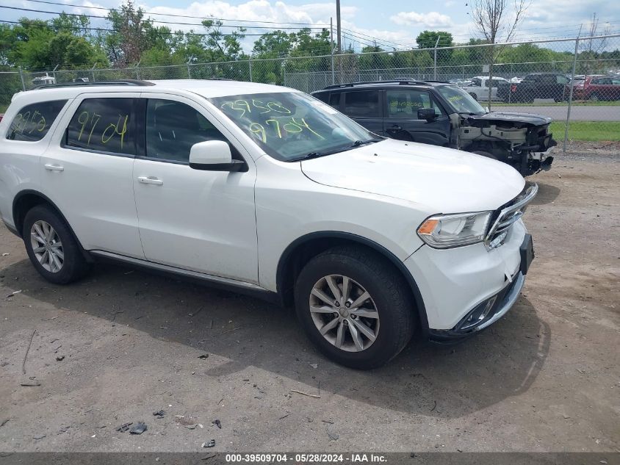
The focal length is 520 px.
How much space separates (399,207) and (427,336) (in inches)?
32.2

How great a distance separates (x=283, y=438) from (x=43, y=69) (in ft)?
160

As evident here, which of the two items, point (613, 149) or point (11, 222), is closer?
point (11, 222)

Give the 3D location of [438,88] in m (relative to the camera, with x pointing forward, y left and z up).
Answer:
(8.70, -2.16, 2.41)

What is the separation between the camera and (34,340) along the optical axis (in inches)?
165

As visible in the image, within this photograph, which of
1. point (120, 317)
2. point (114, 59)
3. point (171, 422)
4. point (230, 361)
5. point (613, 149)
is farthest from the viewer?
point (114, 59)

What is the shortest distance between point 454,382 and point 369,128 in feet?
20.8

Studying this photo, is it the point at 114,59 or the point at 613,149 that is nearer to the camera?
the point at 613,149

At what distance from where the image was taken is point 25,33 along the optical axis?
58.0m

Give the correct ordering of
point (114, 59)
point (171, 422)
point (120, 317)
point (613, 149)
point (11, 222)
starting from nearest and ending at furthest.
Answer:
point (171, 422)
point (120, 317)
point (11, 222)
point (613, 149)
point (114, 59)

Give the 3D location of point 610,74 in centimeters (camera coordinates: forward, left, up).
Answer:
(1562, -905, 475)

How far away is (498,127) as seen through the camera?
811 centimetres

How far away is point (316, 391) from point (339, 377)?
0.20 meters

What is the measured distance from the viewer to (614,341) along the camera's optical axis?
12.3ft

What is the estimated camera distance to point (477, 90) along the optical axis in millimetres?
18160

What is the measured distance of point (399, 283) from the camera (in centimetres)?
321

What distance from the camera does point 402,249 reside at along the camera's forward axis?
3.08 meters

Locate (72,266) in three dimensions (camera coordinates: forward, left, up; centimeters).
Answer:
(499, 229, -33)

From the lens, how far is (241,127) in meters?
3.82

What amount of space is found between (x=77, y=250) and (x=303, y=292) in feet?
8.56

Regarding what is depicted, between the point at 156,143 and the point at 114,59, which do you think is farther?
the point at 114,59

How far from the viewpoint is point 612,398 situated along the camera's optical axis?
10.3ft

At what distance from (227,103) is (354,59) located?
14061mm
